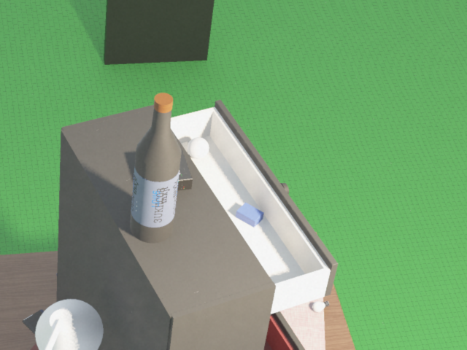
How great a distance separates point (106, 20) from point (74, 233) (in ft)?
6.790

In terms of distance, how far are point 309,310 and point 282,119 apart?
173.7 cm

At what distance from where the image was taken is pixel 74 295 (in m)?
2.704

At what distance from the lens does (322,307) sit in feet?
9.543

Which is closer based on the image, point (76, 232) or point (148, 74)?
point (76, 232)

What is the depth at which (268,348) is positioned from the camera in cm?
268.6

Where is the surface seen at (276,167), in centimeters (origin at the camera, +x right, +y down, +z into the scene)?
(14.2, -2.5, 441.0)

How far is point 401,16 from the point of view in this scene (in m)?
5.096

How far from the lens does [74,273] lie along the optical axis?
266.7 cm

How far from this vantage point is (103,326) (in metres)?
2.574

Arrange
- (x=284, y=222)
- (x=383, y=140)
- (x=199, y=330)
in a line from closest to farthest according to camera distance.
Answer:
1. (x=199, y=330)
2. (x=284, y=222)
3. (x=383, y=140)

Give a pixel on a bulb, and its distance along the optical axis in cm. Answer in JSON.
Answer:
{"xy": [319, 305], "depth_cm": 290.6}

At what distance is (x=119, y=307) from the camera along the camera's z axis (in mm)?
2448

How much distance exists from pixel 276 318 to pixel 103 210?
46.8 centimetres

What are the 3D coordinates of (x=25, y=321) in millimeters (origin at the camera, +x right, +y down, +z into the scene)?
(-440, 310, 2814)

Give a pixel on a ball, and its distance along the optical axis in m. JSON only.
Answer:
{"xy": [198, 148], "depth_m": 2.599}

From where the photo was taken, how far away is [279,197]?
247.3cm

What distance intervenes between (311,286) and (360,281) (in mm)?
1738

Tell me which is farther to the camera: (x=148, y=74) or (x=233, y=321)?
(x=148, y=74)
